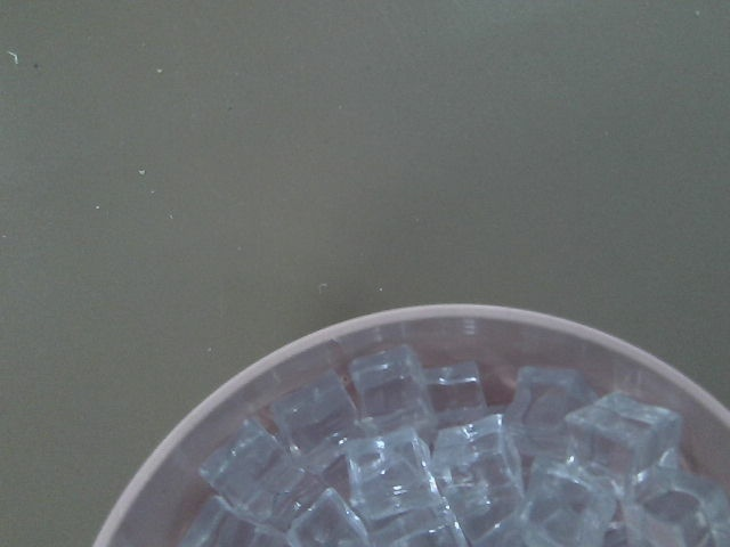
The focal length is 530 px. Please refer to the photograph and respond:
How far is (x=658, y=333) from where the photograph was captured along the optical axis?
0.234 meters

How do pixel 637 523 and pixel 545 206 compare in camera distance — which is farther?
pixel 545 206

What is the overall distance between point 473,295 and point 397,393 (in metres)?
0.079

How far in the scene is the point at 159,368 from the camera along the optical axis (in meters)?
0.227

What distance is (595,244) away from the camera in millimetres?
238

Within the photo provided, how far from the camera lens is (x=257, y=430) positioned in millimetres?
168

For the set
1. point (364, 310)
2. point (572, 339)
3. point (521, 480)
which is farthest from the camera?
point (364, 310)

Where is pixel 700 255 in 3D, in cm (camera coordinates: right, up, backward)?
(15.1, 0.9, -23.8)

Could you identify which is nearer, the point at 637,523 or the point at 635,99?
the point at 637,523

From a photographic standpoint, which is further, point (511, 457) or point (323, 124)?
point (323, 124)

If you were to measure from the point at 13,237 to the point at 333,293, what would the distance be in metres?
0.144

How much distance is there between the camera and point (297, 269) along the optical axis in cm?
23.4

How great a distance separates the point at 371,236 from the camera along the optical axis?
0.237m

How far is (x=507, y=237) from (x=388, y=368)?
0.099 meters

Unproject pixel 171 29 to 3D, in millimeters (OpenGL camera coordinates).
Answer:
(-91, 116, -248)

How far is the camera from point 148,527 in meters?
0.146

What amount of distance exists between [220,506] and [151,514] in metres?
0.028

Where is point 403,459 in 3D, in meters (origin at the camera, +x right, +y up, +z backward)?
(0.012, -0.059, -0.170)

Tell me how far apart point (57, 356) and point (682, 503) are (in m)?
0.238

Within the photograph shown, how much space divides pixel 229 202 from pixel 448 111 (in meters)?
0.108

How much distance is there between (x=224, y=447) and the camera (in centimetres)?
16.3

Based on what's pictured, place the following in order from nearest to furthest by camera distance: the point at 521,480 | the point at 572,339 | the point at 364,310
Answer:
the point at 572,339
the point at 521,480
the point at 364,310

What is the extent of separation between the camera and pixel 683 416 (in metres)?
0.152
